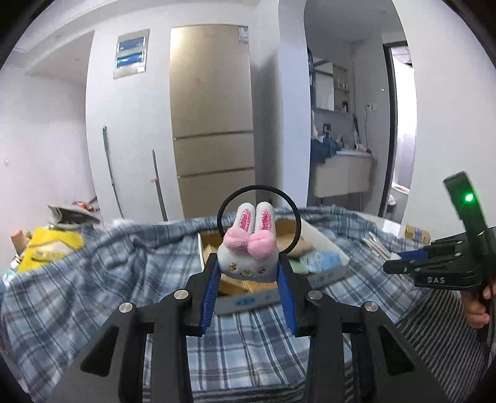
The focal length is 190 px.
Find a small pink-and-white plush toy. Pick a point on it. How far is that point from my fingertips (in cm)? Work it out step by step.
Where the fingertips would meet: at (247, 258), depth ≈ 13.1 cm
Small pink-and-white plush toy: at (248, 254), depth ≈ 10.8 cm
Ahead = object depth − fingertip depth = 10.8 − 13.1 = -2.3 cm
Right of the fingertips ≈ 0.1 cm
Down from the fingertips ≈ -0.9 cm
Straight-line distance = √(ahead² + right² + down²) = √((-2.3)² + 0.1² + (-0.9)²) = 2.5 cm
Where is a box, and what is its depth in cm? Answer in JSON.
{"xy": [254, 294], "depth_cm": 24.1}
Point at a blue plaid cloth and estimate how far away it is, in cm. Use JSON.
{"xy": [150, 270], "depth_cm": 31.3}
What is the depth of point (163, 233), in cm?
41.8
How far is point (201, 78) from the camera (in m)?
0.953
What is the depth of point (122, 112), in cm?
125.0
